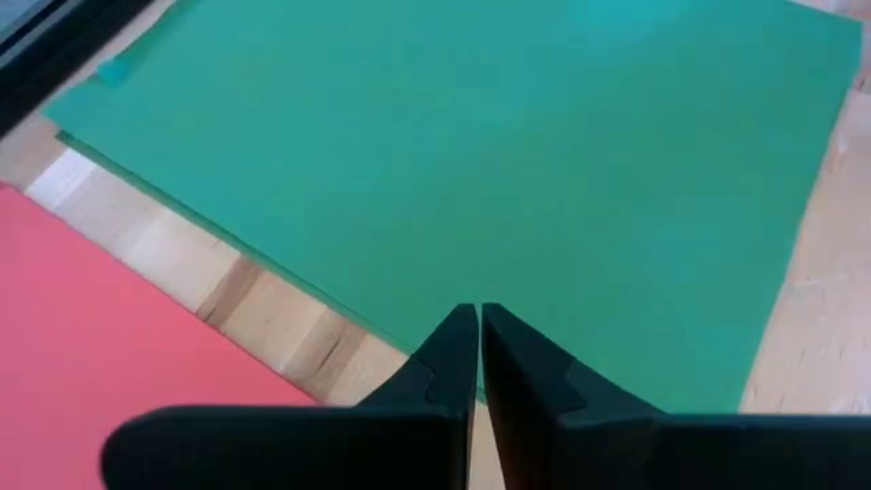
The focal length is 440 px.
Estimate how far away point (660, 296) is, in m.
0.166
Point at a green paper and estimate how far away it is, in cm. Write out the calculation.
Location: (546, 150)
Edges: (108, 65), (800, 221)
Size in the image = sqrt((800 - 108)^2 + (221 - 65)^2) = 709 px
Physical size: about 33.3 cm
Depth = focal length * physical size / size in the image = 440 * 33.3 / 709 = 20.7 cm
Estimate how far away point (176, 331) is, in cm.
17.2
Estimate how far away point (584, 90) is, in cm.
20.5
